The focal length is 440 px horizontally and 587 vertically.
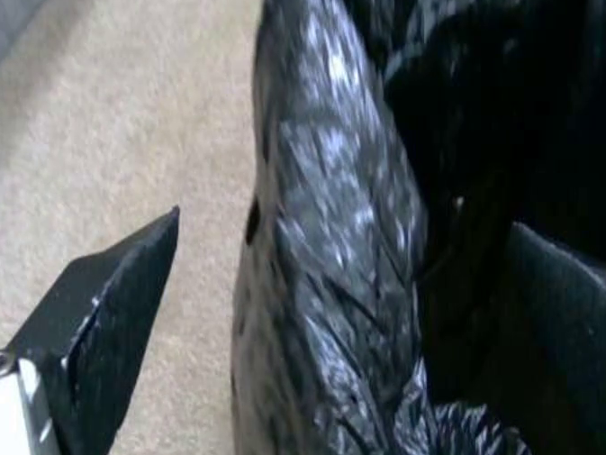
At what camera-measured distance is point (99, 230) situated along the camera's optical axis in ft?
1.258

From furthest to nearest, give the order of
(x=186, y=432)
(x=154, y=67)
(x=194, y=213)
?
1. (x=154, y=67)
2. (x=194, y=213)
3. (x=186, y=432)

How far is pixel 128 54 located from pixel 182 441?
299 mm

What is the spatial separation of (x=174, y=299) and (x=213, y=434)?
0.294 feet

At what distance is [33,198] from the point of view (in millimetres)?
389

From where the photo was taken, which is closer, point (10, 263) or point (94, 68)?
point (10, 263)

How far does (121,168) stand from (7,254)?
0.107 metres

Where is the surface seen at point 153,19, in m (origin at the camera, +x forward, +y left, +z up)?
(0.475, 0.160, 0.168)

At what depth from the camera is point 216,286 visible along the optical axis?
371 millimetres

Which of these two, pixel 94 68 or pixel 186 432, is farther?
pixel 94 68

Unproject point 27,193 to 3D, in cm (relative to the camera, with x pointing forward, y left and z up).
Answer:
(39.1, 24.5, 2.3)

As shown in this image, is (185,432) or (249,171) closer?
(185,432)

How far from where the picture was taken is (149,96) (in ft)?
1.436

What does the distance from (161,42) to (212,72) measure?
0.062 meters

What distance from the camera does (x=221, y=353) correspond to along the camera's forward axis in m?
0.352

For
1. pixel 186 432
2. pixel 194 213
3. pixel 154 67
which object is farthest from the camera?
pixel 154 67

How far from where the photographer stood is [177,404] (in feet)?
1.099

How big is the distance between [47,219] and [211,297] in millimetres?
156

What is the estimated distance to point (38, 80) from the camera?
0.434 metres

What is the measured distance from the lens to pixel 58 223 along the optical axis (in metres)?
0.383

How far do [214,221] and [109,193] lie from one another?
3.86 inches

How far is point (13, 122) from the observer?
0.415m

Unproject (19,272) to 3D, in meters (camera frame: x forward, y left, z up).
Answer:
(0.364, 0.236, -0.028)
